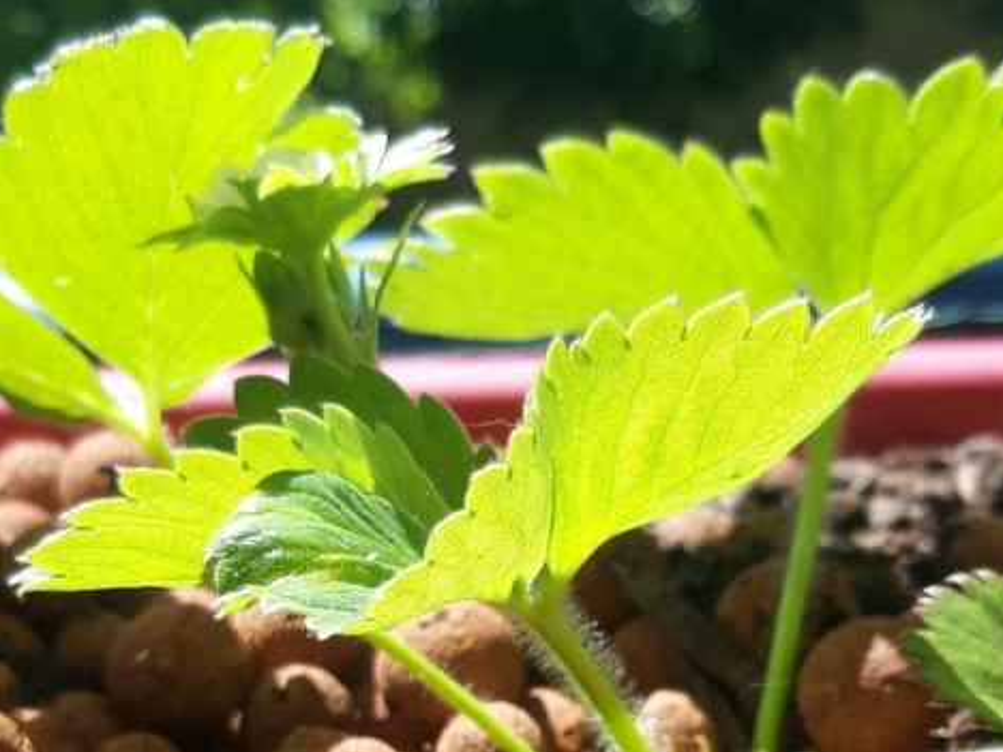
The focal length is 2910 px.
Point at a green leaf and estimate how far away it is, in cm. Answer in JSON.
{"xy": [641, 440], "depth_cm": 21.6}
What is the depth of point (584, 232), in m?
0.28
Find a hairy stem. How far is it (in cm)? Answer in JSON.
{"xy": [504, 744], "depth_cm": 25.1}
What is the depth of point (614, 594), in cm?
29.4
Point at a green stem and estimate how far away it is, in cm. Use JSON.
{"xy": [796, 598], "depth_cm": 26.5}
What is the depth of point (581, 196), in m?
0.28
